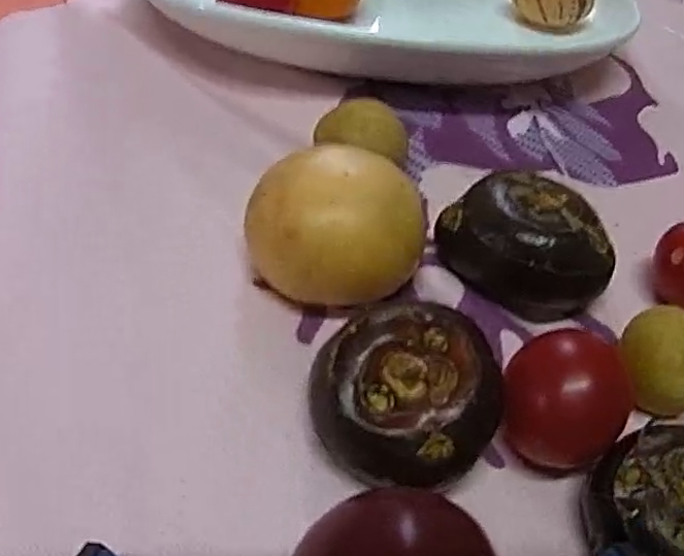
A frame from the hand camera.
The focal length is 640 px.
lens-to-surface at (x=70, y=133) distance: 207 mm.
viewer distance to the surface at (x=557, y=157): 222 mm.
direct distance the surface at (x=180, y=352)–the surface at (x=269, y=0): 153 mm.
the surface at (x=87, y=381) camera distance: 141 mm.
